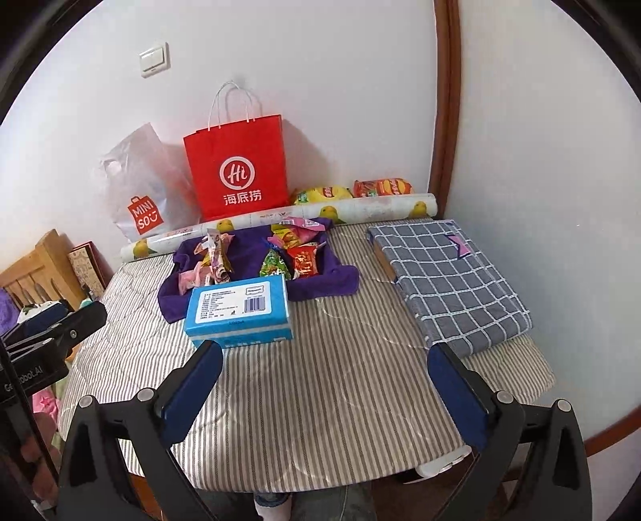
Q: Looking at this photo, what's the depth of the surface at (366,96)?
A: about 534mm
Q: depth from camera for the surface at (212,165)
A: about 488mm
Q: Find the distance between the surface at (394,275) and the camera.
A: about 440mm
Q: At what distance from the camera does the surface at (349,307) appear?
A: about 403mm
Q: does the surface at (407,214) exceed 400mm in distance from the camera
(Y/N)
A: Y
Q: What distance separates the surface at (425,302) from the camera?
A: about 359mm
